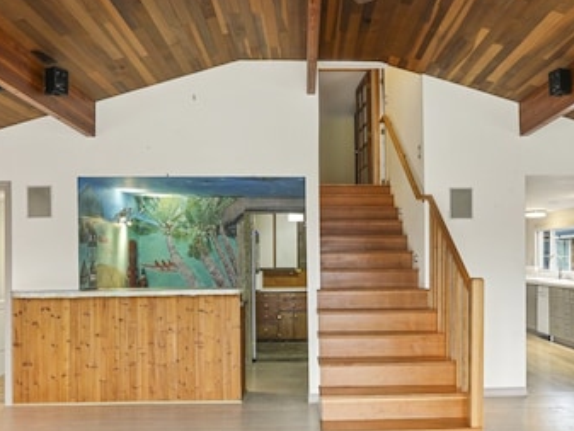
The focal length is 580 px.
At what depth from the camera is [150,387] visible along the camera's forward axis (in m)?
5.57

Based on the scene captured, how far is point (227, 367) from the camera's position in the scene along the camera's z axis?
18.1 feet

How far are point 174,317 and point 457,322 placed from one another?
8.77 ft

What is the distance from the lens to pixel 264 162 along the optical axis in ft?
18.8

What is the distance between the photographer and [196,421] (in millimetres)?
4865

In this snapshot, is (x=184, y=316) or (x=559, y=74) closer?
(x=559, y=74)

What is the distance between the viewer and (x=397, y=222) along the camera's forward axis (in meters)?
6.56

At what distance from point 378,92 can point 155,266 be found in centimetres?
393

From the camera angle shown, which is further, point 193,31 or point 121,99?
point 121,99

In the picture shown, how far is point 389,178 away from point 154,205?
2961 millimetres

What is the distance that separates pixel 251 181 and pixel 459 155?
2051 millimetres

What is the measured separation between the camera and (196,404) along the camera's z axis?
17.9 feet

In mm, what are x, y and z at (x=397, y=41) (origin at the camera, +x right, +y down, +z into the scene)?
(983, -1523, 5156)

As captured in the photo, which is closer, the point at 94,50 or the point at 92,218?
the point at 94,50

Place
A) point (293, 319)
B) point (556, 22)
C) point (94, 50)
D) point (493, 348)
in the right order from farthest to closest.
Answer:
1. point (293, 319)
2. point (493, 348)
3. point (94, 50)
4. point (556, 22)

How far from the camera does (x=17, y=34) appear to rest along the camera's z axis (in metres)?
4.09

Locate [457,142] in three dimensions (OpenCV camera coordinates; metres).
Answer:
(1.68, -0.71, 5.66)

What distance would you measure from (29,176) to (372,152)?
4.38m

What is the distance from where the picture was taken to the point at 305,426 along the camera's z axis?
4609 mm

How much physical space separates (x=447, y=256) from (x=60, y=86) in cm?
327

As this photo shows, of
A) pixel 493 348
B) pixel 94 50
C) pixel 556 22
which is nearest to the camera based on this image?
pixel 556 22

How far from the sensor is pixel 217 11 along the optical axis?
4.55 meters

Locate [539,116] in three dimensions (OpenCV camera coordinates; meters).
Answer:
(2.27, -0.89, 5.14)
